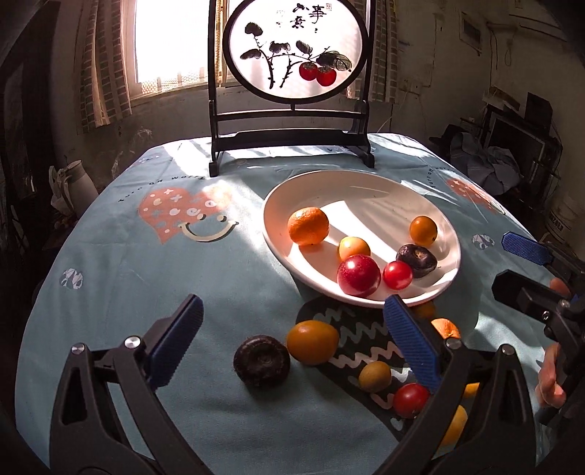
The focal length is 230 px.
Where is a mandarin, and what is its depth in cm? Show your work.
Position in the image: (308, 225)
Edges: (287, 229), (329, 223)
Span in pixels = √((329 − 287)² + (229 − 223)²) = 42 px
Real span ≈ 4.5 cm
Distance = focal length × real span / span in pixels = 230 × 4.5 / 42 = 24.6 cm
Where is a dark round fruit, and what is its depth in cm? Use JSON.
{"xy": [261, 360], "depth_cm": 14.6}
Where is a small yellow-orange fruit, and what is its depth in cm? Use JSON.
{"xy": [354, 248], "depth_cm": 21.5}
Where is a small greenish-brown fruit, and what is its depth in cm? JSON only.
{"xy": [374, 376], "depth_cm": 13.4}
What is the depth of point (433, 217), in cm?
29.0
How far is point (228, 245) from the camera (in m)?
0.264
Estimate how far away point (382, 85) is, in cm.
82.9
